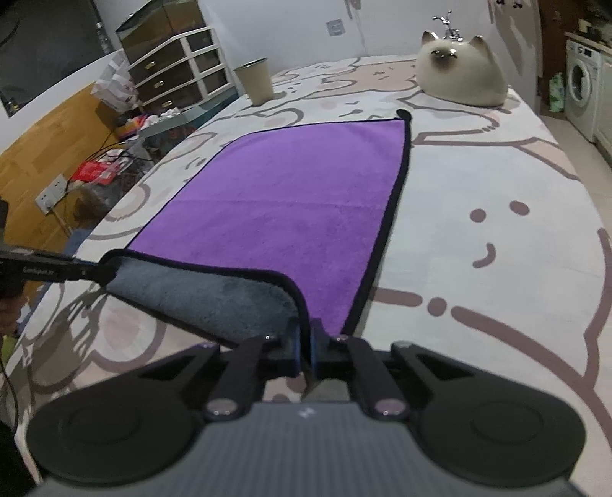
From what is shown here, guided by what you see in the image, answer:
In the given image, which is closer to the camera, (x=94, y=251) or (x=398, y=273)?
(x=398, y=273)

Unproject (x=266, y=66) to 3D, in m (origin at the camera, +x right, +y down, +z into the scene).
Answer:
(-0.091, -0.441, 0.535)

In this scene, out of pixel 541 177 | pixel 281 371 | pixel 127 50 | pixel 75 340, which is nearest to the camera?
pixel 281 371

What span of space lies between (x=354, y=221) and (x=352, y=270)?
0.053m

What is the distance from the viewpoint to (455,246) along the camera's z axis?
19.1cm

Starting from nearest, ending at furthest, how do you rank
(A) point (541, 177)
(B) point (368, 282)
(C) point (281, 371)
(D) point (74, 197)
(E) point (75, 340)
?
(C) point (281, 371) → (B) point (368, 282) → (A) point (541, 177) → (E) point (75, 340) → (D) point (74, 197)

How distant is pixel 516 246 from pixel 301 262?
0.170 meters

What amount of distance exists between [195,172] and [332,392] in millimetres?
393

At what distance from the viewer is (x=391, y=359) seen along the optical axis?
84 mm

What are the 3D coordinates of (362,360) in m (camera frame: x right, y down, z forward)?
(0.016, 0.030, 0.079)

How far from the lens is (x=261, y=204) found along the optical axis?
0.285m

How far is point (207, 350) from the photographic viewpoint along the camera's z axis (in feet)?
0.270

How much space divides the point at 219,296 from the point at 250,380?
0.459ft

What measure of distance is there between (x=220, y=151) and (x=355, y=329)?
385mm

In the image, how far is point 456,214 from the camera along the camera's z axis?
0.211m

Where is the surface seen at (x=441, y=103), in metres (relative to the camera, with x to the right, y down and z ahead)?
(0.219, -0.253, 0.372)

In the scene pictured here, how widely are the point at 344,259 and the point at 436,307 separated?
75 mm

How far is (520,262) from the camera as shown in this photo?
0.538 feet

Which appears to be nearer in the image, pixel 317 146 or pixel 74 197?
pixel 317 146

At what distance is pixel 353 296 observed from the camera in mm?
183

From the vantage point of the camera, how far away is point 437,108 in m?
0.360

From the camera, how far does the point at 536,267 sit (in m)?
0.156

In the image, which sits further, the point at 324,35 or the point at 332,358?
the point at 324,35
